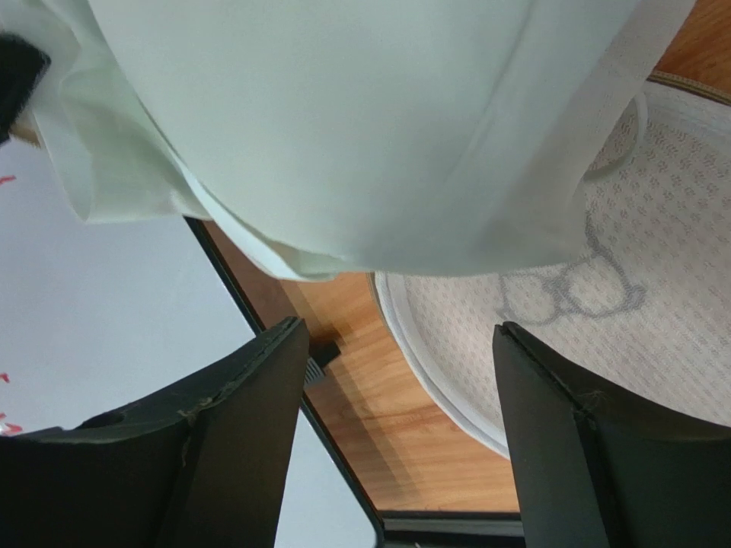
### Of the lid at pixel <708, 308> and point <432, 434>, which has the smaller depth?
The lid at pixel <708, 308> is in front.

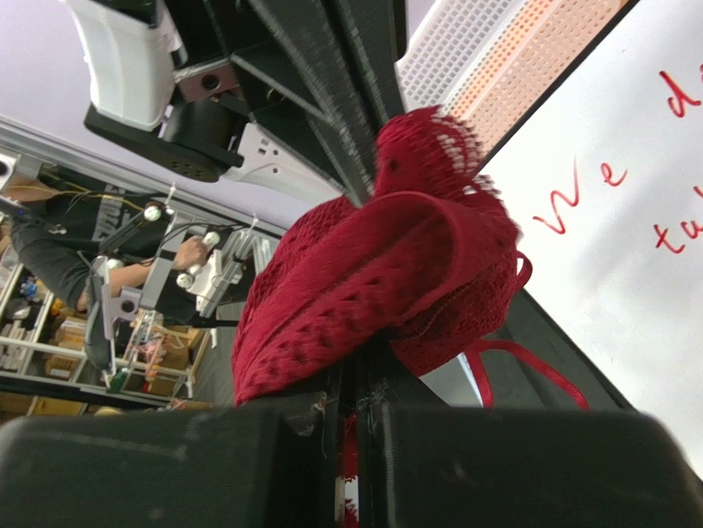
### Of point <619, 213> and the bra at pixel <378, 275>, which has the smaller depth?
The bra at pixel <378, 275> is in front.

